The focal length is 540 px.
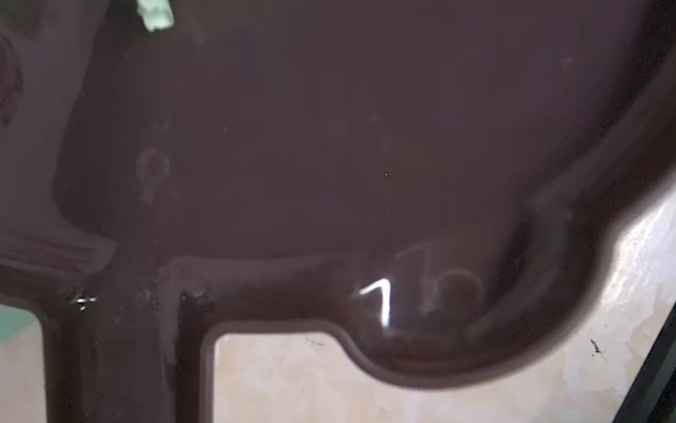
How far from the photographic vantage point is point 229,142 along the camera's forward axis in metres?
0.091

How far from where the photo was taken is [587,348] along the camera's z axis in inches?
13.49

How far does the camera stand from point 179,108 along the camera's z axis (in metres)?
0.090

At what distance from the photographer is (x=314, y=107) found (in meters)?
0.091

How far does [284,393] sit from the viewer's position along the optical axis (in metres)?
0.365

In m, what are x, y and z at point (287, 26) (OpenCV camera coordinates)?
(-0.009, -0.027, 0.088)

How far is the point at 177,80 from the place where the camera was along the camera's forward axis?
0.090 metres

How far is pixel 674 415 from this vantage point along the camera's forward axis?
32.7 cm

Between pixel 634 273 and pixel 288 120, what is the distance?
29.5 centimetres

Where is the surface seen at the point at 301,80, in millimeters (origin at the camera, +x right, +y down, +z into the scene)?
(-7, -19, 90)

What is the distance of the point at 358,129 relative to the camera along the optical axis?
0.300ft

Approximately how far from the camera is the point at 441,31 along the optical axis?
90 mm

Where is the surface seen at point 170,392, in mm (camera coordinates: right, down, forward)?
(-27, 27, 81)
